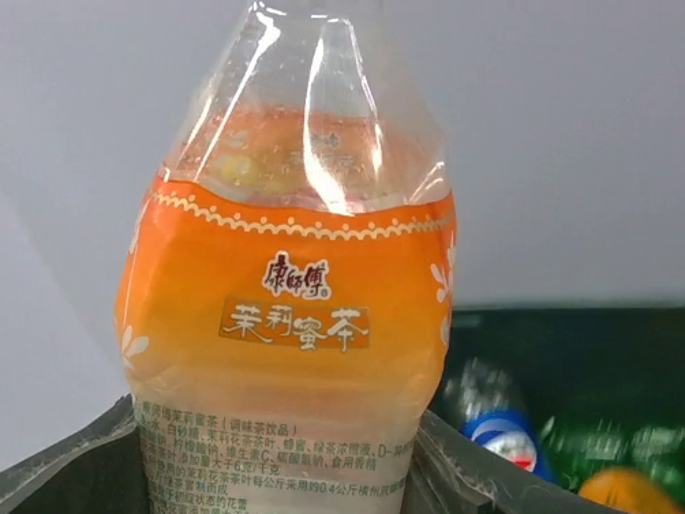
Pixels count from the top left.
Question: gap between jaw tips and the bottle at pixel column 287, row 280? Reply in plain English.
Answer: Measured at the fingertips, my distance to the bottle at pixel column 287, row 280 is 6.5 cm.

